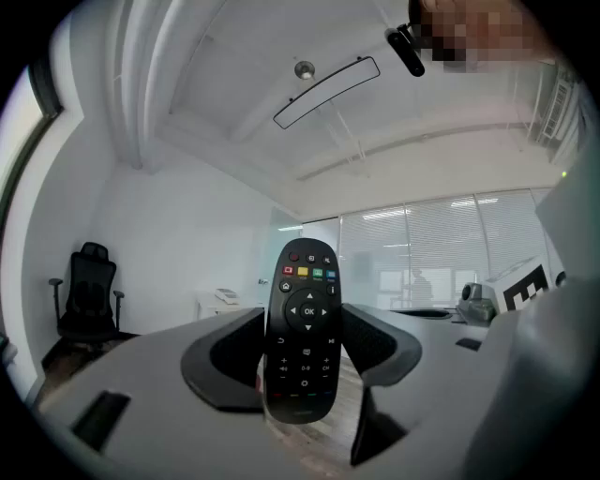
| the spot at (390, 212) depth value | 1.96 metres. |
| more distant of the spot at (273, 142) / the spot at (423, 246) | The spot at (273, 142). |
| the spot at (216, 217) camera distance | 1.82 metres. |
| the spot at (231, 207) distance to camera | 2.00 metres. |
